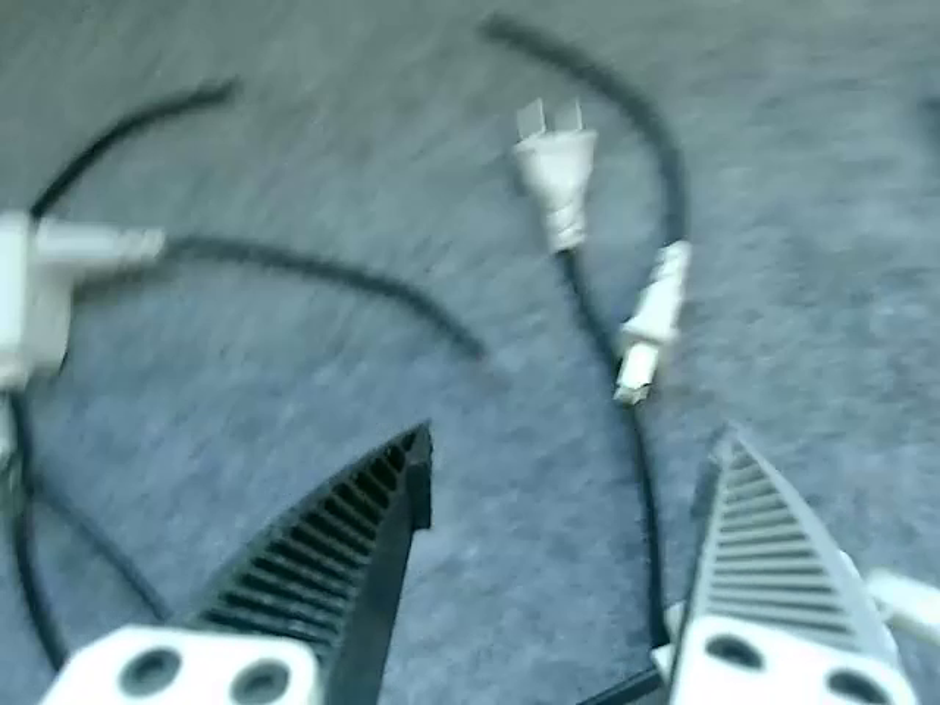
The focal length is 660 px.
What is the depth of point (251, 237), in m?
0.240
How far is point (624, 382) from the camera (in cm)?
19.2
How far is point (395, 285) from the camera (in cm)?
22.6
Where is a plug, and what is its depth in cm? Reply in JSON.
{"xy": [552, 157], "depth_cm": 22.9}
